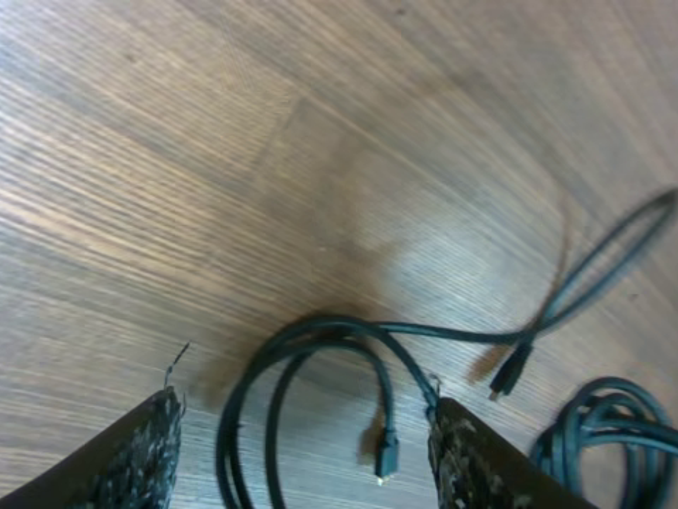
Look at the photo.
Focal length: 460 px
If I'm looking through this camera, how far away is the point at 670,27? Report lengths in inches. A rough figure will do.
11in
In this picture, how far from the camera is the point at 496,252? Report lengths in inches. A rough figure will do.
11in
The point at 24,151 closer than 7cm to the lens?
no
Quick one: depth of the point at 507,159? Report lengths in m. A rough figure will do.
0.26m
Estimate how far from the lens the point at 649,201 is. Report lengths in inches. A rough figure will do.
13in
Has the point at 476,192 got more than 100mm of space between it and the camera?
yes
